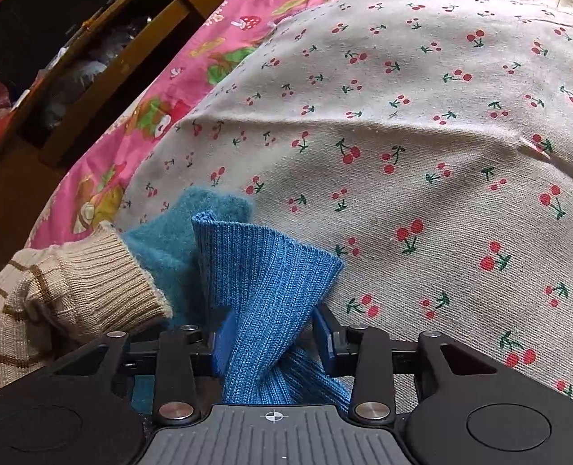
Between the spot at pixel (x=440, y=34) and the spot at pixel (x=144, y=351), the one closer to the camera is the spot at pixel (x=144, y=351).
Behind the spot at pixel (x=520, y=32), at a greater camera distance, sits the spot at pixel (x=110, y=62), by 60 centimeters.
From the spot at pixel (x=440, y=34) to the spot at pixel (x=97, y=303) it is 26 centimeters.
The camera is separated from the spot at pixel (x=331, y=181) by 20 centimeters.
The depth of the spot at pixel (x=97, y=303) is 14 centimeters.
